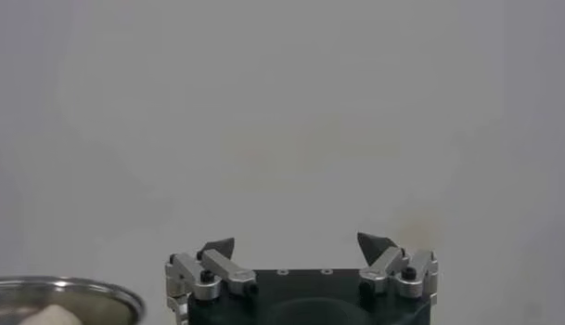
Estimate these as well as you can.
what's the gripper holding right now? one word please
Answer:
nothing
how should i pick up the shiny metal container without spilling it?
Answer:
grip the rim gently, keep it level
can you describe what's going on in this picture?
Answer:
an open two-fingered gripper with silver links and dark tips sits over a plain pale grey surface. in the lower left corner there's part of a shiny round metal container with something whitish inside. the rest of the surface is empty apart from some faint smudges.
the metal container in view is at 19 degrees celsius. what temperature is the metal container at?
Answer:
it's at 19 degrees celsius.
Please estimate how far the point at <59, 296> lies from the spot at <560, 156>. Measure in centimeters. Round it. Answer in JSON.
Answer:
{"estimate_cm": 86}
